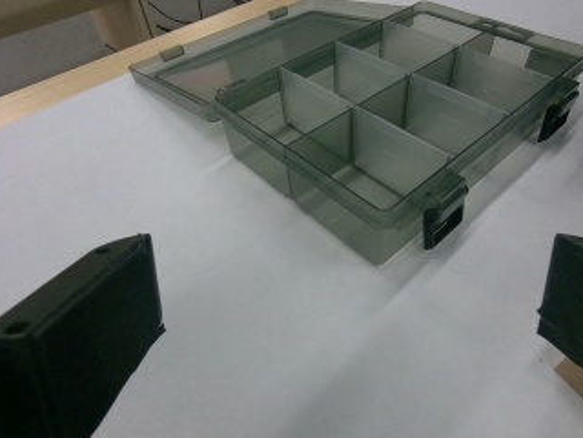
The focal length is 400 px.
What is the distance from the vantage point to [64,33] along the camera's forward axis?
2.128m

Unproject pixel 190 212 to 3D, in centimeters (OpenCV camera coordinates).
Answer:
(-5.7, -0.4, 22.9)

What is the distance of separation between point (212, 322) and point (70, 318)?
11.8 cm

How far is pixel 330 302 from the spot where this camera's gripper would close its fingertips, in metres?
0.076

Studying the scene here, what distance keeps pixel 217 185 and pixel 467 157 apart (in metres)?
0.141

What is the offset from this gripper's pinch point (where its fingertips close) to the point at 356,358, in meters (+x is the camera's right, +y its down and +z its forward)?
(0.010, 0.050, 0.050)

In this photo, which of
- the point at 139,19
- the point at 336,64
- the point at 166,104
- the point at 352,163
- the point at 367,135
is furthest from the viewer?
the point at 139,19

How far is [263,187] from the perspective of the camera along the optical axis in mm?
238

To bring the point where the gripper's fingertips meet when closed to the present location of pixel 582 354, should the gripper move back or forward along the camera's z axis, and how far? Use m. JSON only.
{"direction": "back", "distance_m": 0.047}

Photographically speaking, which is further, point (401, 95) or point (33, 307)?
point (401, 95)

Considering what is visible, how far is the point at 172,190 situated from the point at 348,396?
0.512 ft

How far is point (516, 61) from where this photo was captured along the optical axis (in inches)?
10.26

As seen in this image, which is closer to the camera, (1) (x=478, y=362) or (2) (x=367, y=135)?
(1) (x=478, y=362)

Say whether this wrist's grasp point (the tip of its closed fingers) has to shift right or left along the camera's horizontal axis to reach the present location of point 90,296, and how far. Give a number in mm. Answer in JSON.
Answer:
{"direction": "left", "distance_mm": 53}

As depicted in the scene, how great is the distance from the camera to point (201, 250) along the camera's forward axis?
210 millimetres

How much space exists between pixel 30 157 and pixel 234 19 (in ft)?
0.947

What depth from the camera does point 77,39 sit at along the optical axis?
2075 millimetres

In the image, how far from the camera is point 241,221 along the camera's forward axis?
22.1 cm

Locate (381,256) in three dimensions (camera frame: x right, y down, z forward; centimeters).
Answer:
(4.3, 1.8, 18.4)

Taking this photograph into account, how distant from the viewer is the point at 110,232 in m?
0.225

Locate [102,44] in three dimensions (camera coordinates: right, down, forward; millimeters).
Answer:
(-927, -860, 2011)

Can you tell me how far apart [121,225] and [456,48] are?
8.98 inches

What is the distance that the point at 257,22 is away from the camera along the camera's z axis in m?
0.391

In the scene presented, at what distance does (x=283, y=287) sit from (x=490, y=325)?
95 millimetres

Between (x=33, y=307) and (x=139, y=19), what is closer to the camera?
(x=33, y=307)

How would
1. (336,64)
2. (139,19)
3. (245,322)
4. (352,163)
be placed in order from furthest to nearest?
(139,19)
(336,64)
(352,163)
(245,322)

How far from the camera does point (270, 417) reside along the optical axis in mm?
151
